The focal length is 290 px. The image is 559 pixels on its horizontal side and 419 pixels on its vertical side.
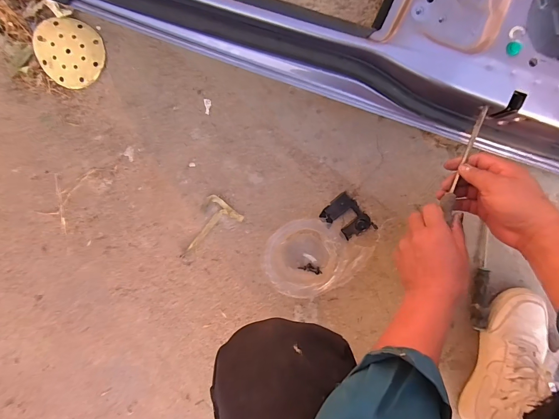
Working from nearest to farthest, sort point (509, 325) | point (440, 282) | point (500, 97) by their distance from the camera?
point (440, 282), point (500, 97), point (509, 325)

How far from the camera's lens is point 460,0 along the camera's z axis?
16.56 inches

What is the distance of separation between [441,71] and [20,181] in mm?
846

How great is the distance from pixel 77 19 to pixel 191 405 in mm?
855

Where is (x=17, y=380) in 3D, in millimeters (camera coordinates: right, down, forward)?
(-616, 402, 687)

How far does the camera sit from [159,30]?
452 mm

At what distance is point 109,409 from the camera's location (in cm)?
68.1

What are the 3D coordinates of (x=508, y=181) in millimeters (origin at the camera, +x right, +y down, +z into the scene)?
(282, -34, 362)

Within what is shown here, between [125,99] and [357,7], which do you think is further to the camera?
[125,99]

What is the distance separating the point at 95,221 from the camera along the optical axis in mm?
654

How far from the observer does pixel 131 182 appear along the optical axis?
2.068 feet

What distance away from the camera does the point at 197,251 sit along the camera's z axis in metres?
0.63

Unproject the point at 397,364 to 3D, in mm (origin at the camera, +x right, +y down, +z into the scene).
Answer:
(121, 159, 300)

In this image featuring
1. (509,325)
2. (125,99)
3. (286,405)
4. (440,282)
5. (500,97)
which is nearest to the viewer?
(286,405)

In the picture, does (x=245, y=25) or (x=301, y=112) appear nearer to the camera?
(x=245, y=25)

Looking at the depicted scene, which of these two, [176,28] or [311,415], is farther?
[176,28]

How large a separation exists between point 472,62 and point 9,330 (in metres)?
1.10

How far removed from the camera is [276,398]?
0.30 m

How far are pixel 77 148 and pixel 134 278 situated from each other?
315 millimetres

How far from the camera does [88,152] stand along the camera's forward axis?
631 mm

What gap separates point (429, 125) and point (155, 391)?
80.8cm

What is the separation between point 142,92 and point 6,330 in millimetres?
666

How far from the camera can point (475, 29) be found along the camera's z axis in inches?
16.22
